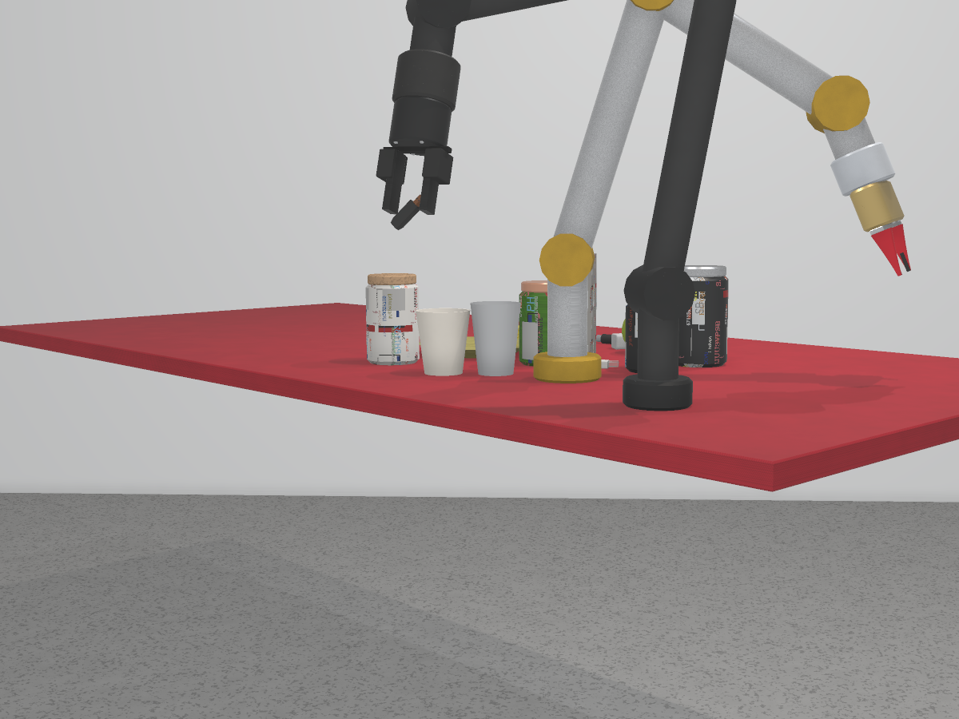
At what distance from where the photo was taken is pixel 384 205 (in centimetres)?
140.1

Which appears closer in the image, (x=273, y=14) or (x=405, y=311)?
(x=405, y=311)

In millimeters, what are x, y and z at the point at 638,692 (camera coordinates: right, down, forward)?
(349, 728, 2653)

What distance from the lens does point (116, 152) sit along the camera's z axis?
14.368ft

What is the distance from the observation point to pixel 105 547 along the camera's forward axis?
150.22 inches

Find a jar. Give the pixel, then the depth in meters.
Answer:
(705, 319), 1.836 meters

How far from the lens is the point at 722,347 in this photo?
6.080 feet

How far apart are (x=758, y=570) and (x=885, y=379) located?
1938 millimetres

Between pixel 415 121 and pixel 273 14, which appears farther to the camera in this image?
pixel 273 14

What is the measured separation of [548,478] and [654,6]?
2947 mm

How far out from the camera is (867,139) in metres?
1.641

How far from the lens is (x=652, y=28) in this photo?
5.384 feet

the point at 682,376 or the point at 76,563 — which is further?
the point at 76,563

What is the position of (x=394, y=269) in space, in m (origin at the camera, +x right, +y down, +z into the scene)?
(-0.307, -0.324, 4.367)

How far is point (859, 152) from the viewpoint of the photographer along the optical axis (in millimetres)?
1630

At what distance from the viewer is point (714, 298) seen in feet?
6.020

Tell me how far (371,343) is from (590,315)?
0.355m

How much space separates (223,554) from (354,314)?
1250mm
